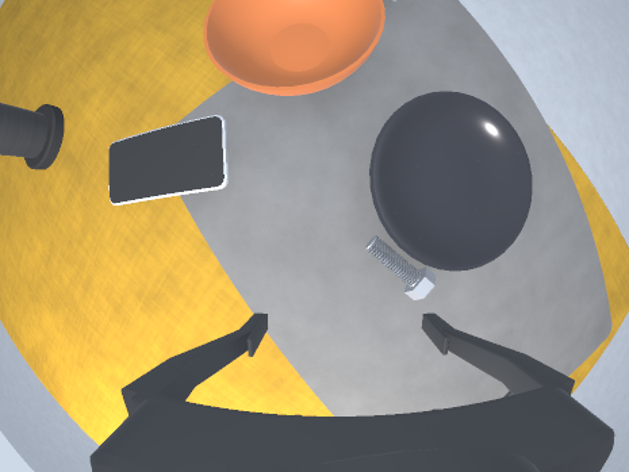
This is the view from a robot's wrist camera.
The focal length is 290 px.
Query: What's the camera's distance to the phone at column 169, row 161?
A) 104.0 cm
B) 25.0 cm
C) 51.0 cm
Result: B
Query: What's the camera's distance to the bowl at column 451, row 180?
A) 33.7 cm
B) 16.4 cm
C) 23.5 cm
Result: C
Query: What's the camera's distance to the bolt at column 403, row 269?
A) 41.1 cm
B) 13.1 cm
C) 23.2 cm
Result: C
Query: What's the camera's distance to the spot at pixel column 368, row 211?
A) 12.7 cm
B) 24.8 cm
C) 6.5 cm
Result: B
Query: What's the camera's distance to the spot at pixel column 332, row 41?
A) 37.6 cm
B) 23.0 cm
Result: B
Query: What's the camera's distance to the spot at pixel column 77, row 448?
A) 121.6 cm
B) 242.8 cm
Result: A
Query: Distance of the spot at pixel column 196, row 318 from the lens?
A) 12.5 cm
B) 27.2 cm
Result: B
